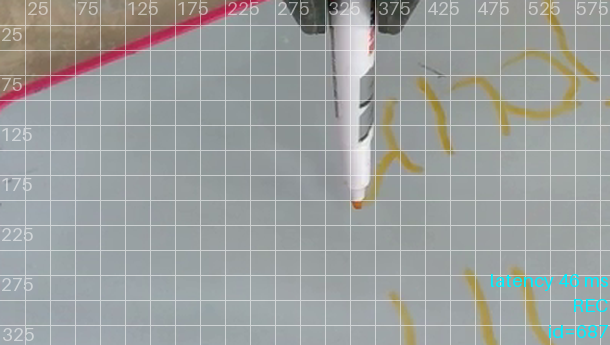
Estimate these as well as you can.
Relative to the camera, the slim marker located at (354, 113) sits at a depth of 16.4 centimeters.
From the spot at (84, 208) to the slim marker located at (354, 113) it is 12.0 centimeters.
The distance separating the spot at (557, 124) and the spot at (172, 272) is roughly 13.4 centimeters.
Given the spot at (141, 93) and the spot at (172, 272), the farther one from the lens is the spot at (141, 93).
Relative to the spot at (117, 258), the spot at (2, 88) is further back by 7.6 centimeters.
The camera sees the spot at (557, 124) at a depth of 21.2 centimeters.
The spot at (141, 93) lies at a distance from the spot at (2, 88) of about 8.7 centimeters.
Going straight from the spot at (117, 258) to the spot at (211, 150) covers 4.7 centimeters.
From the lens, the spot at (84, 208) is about 24.0 centimeters away.
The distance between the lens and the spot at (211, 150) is 23.8 centimeters.
